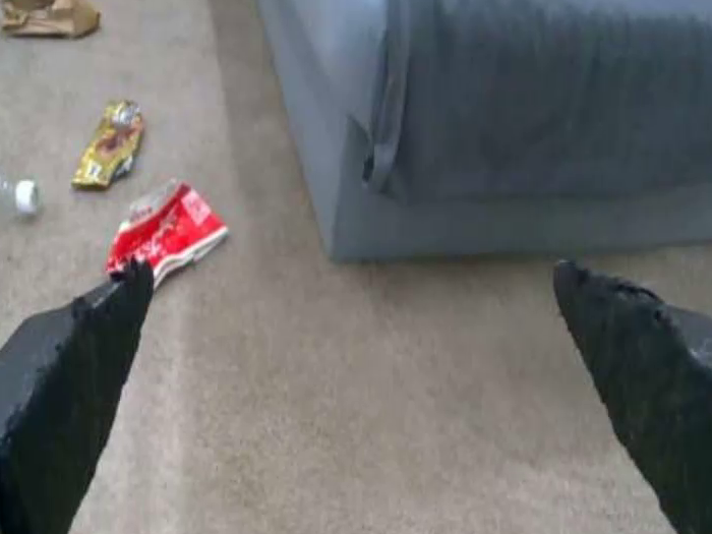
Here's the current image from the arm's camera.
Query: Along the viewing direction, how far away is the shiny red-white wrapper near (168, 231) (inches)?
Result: about 25.5 inches
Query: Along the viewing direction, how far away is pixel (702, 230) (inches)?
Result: about 34.6 inches
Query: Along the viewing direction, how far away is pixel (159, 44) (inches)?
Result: about 40.8 inches
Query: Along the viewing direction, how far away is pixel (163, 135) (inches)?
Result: about 32.8 inches
